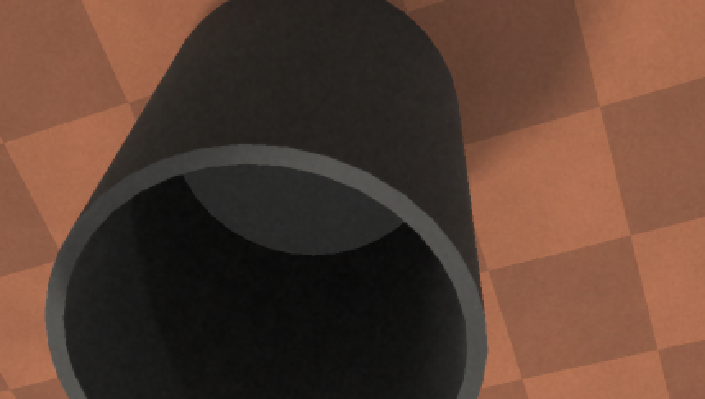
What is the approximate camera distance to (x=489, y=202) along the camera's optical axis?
0.798 feet

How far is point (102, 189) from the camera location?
14.9 centimetres

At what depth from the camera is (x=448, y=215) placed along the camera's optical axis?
15.4 centimetres

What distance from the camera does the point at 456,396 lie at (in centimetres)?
16.0

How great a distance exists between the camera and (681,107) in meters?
0.231

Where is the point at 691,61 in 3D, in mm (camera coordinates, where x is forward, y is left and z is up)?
(226, -72, 29)

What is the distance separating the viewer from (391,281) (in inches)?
8.76

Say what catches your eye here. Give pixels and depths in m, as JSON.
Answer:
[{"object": "mug", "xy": [281, 271], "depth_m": 0.239}]

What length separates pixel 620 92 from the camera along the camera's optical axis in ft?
0.754

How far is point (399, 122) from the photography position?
0.166 meters
